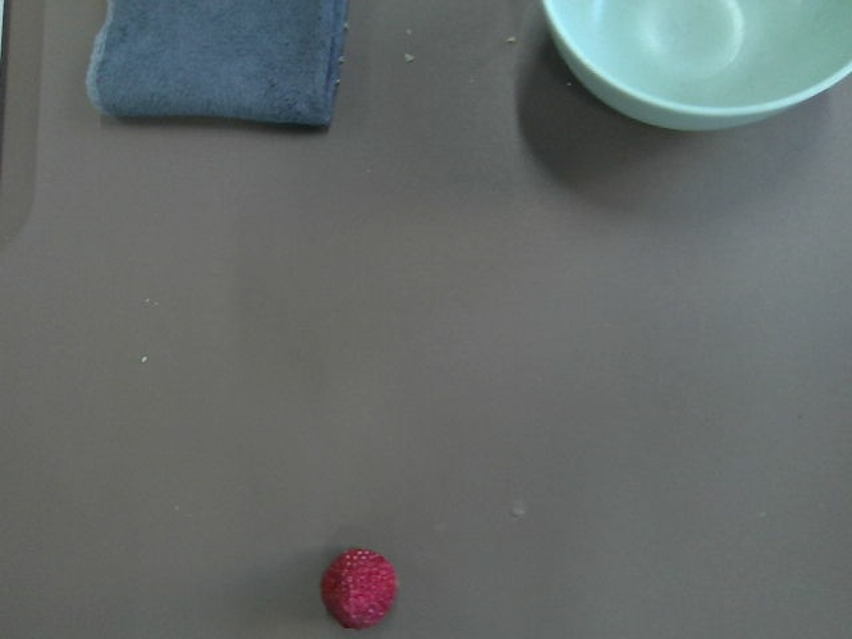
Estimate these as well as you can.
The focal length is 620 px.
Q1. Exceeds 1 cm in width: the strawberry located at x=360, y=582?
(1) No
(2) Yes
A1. 2

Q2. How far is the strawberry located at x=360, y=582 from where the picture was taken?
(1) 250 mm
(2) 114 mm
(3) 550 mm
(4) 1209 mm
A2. 1

